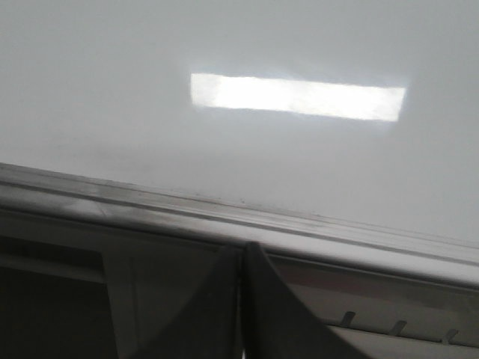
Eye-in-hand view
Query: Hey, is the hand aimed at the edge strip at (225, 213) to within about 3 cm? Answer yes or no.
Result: yes
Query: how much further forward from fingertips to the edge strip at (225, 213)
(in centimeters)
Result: About 6.3 cm.
